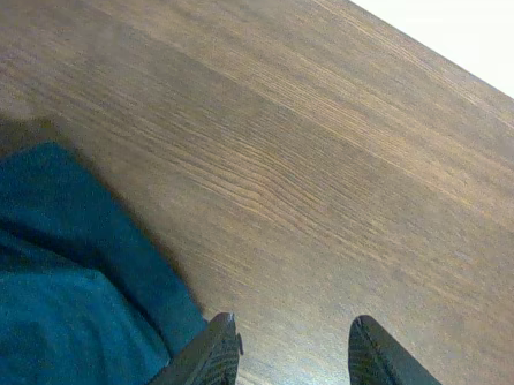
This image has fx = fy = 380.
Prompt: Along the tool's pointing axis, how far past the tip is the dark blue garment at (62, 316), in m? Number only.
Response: 0.138

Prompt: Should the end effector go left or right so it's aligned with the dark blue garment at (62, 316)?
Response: left

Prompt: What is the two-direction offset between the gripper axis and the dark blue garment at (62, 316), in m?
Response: 0.169 to the left, then 0.123 down

